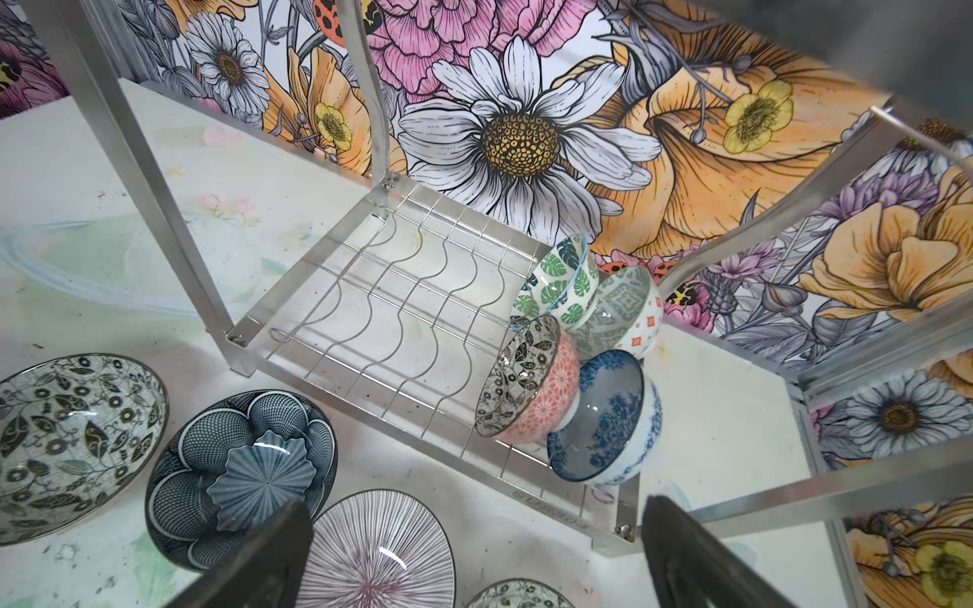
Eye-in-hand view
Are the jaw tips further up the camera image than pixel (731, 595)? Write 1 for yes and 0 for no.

1.

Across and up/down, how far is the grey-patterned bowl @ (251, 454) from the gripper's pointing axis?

The alignment correction needed for the grey-patterned bowl @ (251, 454) in the gripper frame is 184mm left and 130mm down.

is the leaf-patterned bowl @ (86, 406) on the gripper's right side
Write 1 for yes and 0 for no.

0

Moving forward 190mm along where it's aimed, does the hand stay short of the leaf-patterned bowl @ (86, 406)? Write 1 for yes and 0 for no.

0

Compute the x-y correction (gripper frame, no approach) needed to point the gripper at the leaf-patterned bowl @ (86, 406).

To center the leaf-patterned bowl @ (86, 406) on the tool axis, the gripper moves 307mm left and 89mm down.

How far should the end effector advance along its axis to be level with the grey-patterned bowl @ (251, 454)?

For the fingertips to be even with the grey-patterned bowl @ (251, 454), the arm must advance 146mm.

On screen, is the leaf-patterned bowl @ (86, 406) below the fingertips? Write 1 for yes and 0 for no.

0.

